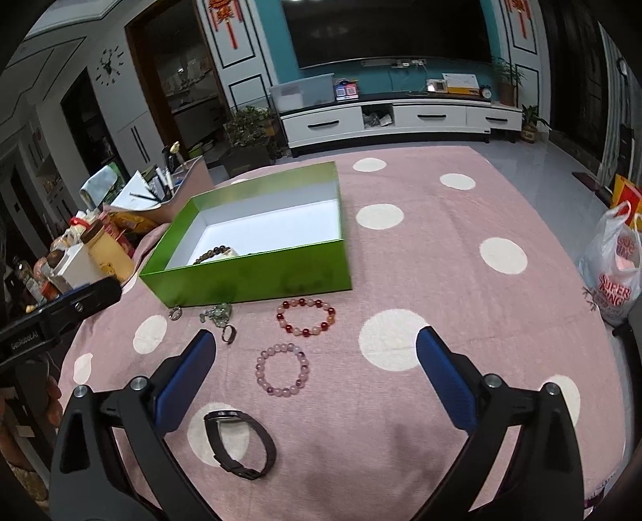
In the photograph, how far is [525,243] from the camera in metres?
0.257

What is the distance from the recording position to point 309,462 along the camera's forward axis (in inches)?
6.04

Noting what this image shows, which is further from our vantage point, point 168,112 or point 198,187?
point 168,112

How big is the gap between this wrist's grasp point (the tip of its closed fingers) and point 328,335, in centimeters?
12.0

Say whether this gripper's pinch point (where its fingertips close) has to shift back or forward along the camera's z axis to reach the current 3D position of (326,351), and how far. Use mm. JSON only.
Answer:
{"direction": "forward", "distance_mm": 101}

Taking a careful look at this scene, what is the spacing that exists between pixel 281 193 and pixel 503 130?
2.268 metres

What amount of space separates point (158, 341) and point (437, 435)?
345 millimetres

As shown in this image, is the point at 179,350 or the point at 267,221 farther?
the point at 267,221

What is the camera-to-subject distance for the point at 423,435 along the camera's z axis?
5.87 inches

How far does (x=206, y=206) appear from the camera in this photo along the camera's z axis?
429 mm

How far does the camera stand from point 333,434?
0.169m

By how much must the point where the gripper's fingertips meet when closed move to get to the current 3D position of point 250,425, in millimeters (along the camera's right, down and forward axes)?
(-56, 100, 36)

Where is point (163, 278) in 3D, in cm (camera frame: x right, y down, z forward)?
(-19.5, 2.3, 27.0)

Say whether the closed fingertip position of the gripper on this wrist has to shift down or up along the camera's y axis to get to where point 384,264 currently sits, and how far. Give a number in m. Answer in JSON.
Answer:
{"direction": "up", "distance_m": 0.032}

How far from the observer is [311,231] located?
0.372m

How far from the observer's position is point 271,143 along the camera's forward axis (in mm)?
1789

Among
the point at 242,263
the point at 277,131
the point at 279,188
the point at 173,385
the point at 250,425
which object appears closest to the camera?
the point at 173,385

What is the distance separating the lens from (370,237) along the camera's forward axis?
335mm

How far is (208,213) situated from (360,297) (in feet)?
1.105

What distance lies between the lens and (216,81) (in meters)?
1.659

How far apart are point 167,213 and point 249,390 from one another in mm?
463

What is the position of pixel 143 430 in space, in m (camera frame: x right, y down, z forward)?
(-0.048, 0.047, 0.043)

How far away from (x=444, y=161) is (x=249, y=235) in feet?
1.434

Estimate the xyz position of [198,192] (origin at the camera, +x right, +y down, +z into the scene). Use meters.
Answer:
(-0.303, -0.174, 0.564)

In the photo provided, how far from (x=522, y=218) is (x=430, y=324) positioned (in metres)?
0.263

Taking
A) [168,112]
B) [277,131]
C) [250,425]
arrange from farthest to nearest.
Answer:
[168,112] → [277,131] → [250,425]

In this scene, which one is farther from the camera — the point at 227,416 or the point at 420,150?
the point at 420,150
